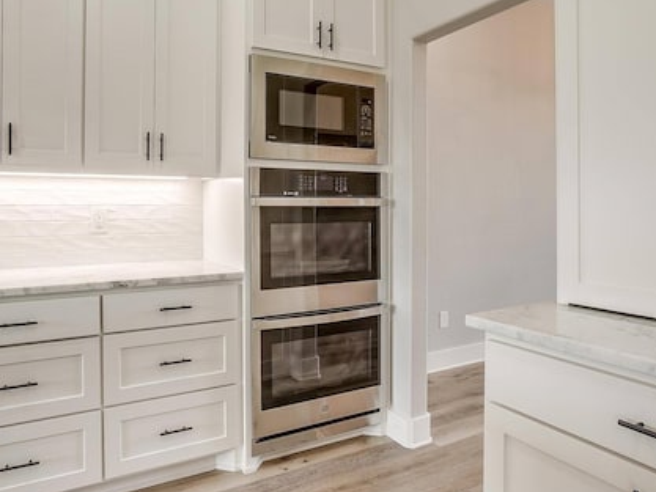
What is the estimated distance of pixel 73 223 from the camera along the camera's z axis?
262 centimetres

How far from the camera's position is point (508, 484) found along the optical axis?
4.49ft

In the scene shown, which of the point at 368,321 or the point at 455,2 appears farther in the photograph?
the point at 368,321

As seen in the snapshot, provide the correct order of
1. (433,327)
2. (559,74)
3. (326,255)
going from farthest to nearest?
(433,327) → (326,255) → (559,74)

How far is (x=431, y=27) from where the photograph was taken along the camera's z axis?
243 centimetres

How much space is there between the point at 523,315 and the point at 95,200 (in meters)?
2.20

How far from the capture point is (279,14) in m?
2.41

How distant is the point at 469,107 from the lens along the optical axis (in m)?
3.98

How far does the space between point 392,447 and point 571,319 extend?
168cm

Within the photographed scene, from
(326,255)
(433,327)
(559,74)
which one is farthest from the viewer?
(433,327)

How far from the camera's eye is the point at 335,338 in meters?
2.66

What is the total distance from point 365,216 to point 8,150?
5.45 feet

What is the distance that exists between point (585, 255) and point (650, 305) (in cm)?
21

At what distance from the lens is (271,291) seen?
2.49 metres

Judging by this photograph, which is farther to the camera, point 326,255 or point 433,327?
point 433,327

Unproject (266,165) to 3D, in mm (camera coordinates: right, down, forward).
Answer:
(-291, -386, 2420)

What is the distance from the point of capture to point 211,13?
8.30ft

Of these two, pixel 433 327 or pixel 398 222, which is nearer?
pixel 398 222

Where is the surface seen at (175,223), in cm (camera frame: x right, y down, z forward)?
(-86, -13, 288)

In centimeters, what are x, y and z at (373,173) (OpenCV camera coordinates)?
(25, -39, 271)

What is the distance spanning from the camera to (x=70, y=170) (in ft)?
7.53

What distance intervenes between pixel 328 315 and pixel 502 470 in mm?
1345

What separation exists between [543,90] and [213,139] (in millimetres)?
3178
